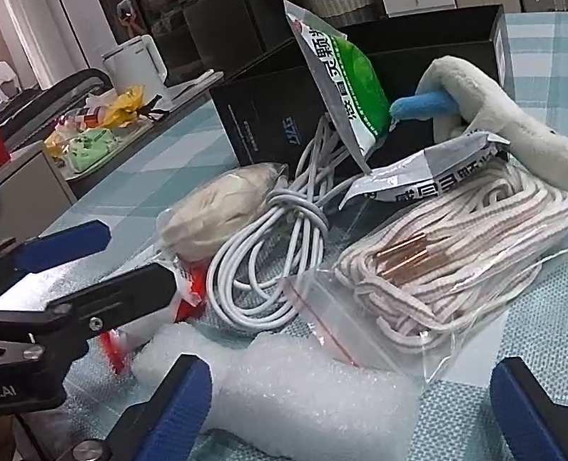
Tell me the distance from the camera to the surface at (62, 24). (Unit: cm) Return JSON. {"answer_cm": 307}
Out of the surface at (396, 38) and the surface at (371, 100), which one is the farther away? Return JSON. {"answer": "surface at (396, 38)"}
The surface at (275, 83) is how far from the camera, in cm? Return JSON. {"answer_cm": 25}
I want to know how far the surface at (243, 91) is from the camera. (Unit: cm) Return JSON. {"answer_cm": 26}
